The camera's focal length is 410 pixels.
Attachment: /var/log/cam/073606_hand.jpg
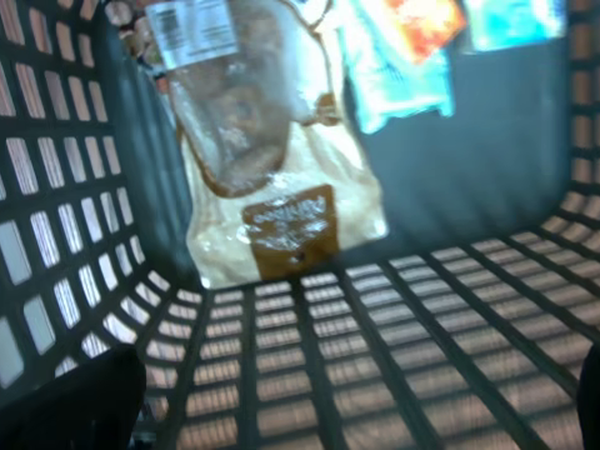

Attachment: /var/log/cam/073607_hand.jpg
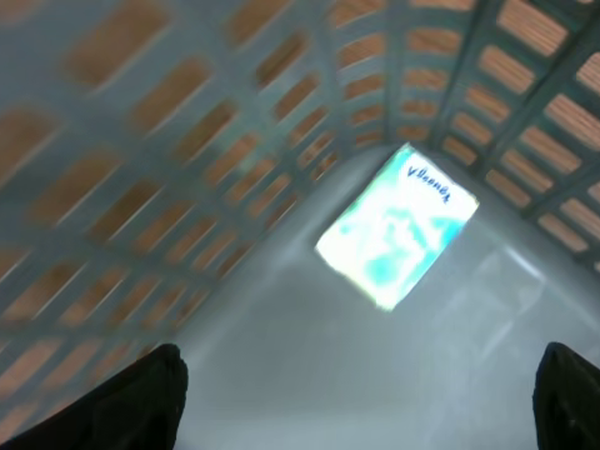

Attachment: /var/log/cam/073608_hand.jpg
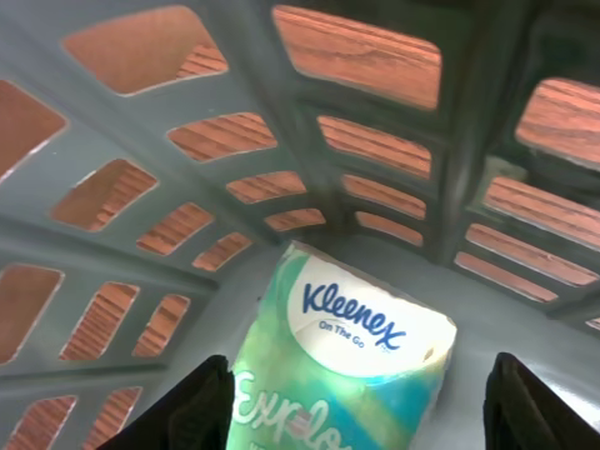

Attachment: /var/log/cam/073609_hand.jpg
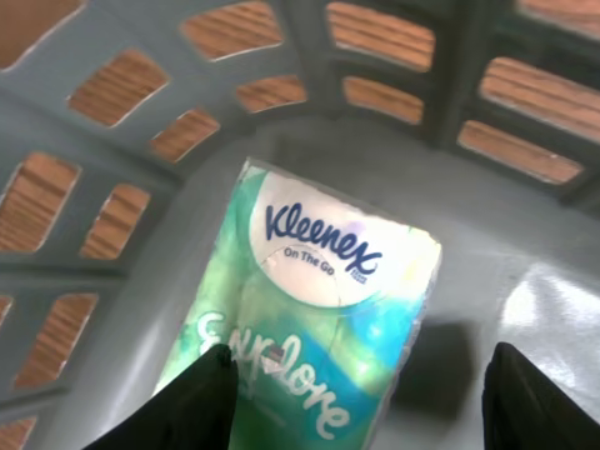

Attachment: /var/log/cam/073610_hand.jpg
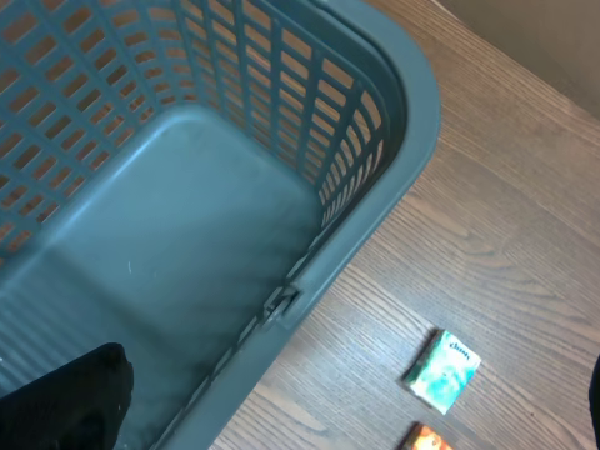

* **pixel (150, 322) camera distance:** 455 millimeters
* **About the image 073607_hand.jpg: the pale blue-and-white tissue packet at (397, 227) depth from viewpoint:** 207 millimeters
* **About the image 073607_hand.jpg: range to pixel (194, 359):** 241 millimeters
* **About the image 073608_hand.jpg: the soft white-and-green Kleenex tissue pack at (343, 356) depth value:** 106 millimeters
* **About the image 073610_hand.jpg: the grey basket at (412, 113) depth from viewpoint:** 200 millimeters
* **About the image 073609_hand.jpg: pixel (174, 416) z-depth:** 68 millimeters
